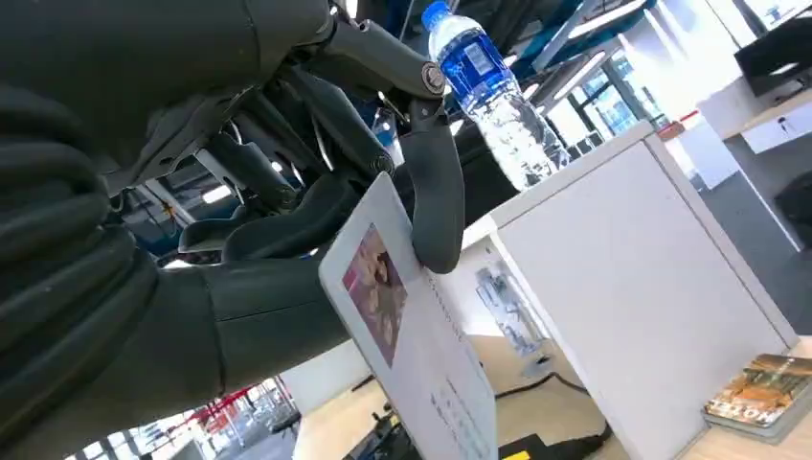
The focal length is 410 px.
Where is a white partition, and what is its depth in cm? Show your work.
Pixel: (631, 287)
Endpoints: (567, 167), (712, 396)
Size in pixels = sqrt((712 - 567)**2 + (396 - 167)**2) = 271 px
Real size ~ 22.2 cm
Distance from the camera = focal length * real size / size in pixels = 410 * 22.2 / 271 = 33.6 cm
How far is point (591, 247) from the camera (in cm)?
34.0
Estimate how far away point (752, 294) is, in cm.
35.9
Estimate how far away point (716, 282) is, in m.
0.353
